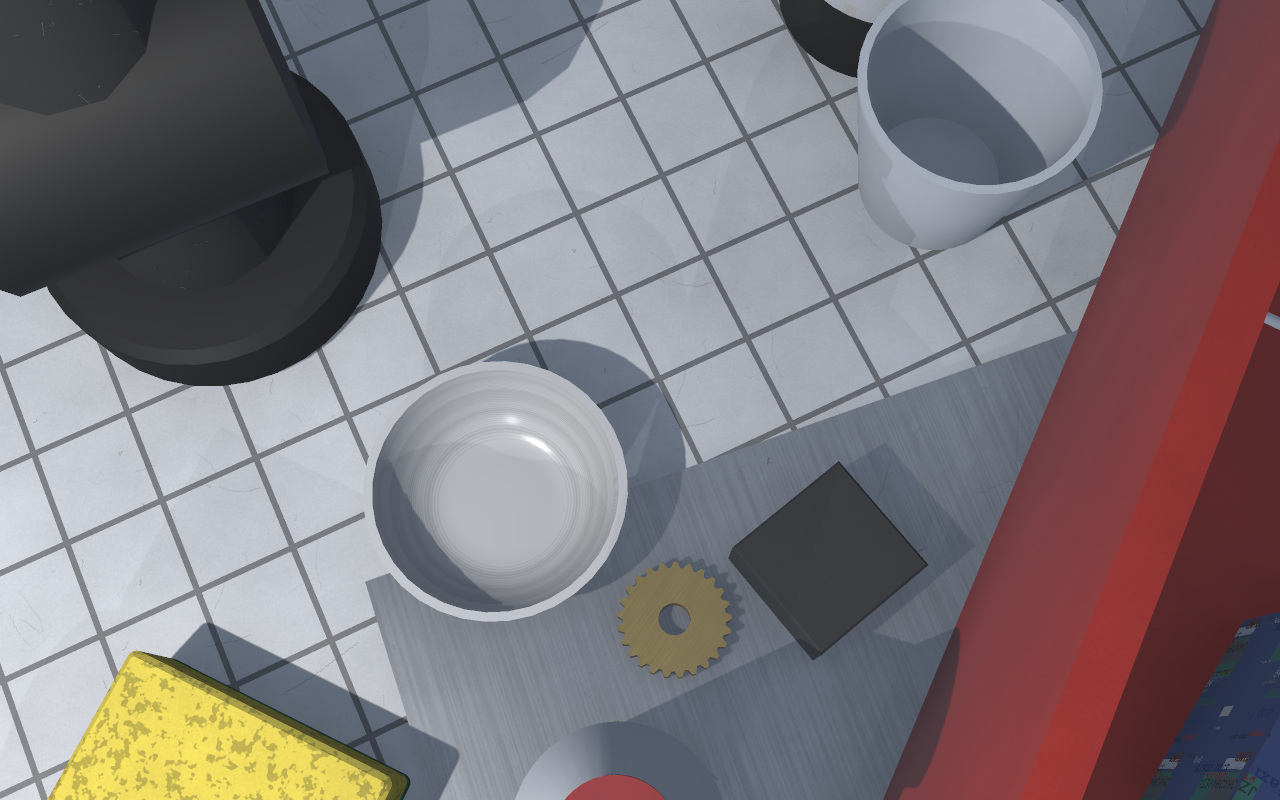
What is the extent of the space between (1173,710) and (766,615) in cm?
13.8

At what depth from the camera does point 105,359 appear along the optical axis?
0.497 meters

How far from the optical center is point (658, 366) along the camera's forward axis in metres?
0.495

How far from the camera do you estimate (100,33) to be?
13.58 inches

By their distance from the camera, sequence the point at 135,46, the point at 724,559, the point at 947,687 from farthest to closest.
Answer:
the point at 724,559 → the point at 947,687 → the point at 135,46

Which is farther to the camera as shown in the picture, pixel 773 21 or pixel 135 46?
pixel 773 21

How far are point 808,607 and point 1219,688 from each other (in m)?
0.136

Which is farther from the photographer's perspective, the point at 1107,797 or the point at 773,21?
the point at 773,21

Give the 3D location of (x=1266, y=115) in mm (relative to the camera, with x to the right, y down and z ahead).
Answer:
(162, -73, 356)

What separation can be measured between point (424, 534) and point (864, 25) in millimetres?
235

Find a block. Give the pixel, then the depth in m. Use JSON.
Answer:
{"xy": [826, 560], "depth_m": 0.449}

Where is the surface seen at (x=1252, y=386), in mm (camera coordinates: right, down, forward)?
(217, -5, 489)

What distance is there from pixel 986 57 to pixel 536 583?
23.8 centimetres

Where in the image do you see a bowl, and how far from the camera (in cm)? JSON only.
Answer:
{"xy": [495, 491], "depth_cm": 47.7}

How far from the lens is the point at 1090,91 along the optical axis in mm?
438

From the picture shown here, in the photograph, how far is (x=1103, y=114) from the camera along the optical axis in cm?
51.9

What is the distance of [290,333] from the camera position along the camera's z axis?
46.8cm

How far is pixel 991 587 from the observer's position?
435 mm

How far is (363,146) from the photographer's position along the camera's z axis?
518 mm
